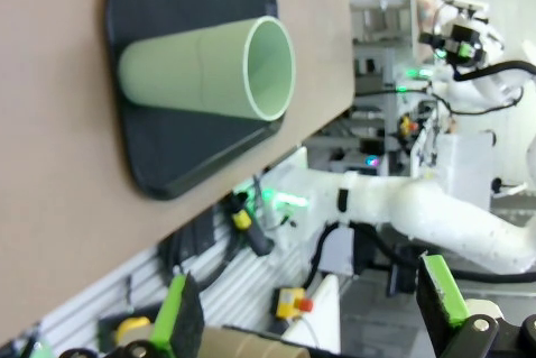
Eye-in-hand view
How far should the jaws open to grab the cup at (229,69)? approx. 7.2cm
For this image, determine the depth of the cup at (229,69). approx. 30.8cm
